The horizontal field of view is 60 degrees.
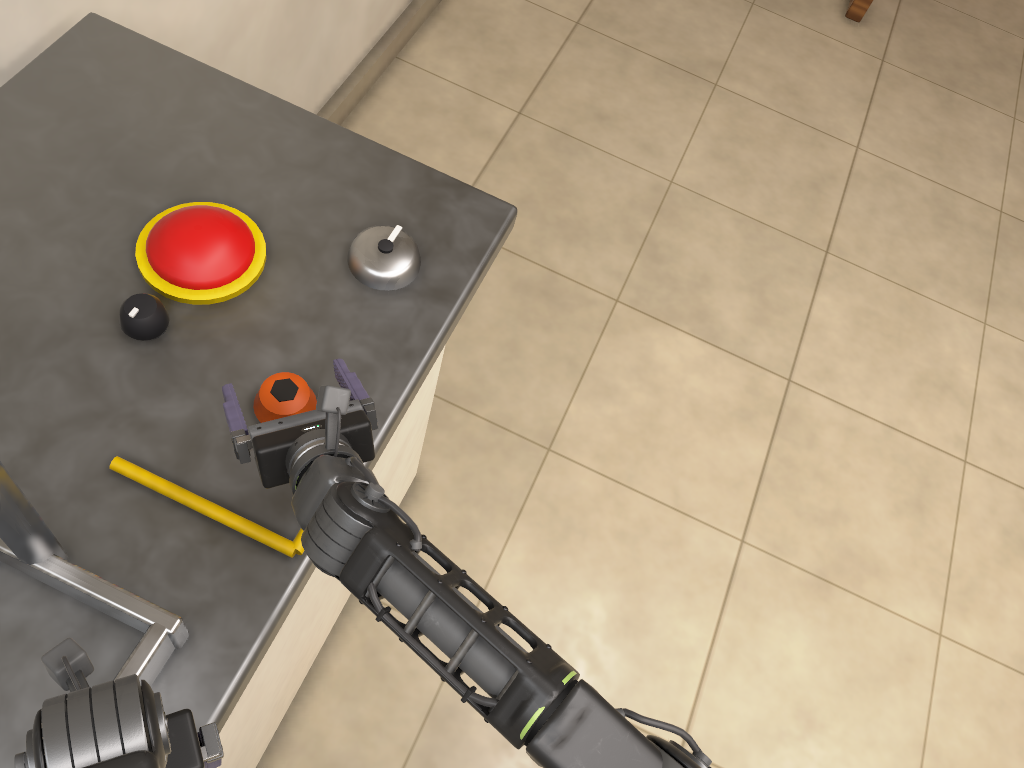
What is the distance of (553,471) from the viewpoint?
6.797 ft

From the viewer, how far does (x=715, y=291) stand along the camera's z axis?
2444 mm

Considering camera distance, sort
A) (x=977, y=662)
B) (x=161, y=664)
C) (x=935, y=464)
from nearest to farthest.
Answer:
1. (x=161, y=664)
2. (x=977, y=662)
3. (x=935, y=464)

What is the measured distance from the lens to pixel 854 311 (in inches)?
98.55

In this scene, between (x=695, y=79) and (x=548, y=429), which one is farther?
(x=695, y=79)

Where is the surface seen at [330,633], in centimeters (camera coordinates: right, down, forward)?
(-36.8, 50.6, 179.3)

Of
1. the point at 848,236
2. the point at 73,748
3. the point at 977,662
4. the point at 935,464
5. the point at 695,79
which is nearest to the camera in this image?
the point at 73,748

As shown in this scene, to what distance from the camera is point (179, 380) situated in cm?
102.7

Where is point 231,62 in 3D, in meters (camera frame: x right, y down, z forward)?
(-0.587, -0.673, 1.849)

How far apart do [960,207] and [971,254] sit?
19.3 cm

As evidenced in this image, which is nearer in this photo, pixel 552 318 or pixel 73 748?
pixel 73 748

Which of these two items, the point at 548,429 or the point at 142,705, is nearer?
the point at 142,705

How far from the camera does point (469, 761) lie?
172.1cm

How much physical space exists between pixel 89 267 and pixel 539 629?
118.6 centimetres

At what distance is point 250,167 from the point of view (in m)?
1.204

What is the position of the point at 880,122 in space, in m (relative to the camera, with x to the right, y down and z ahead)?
(1.231, -0.873, 2.952)

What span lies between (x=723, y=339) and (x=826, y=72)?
127.1 cm

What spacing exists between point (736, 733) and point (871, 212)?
5.451 ft

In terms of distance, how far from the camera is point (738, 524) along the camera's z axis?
6.866 ft

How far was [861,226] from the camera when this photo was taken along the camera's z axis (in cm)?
268.3

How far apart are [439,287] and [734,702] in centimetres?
121.6

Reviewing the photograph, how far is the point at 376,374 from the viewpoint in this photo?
1.080m

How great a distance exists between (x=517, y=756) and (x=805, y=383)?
4.001 ft
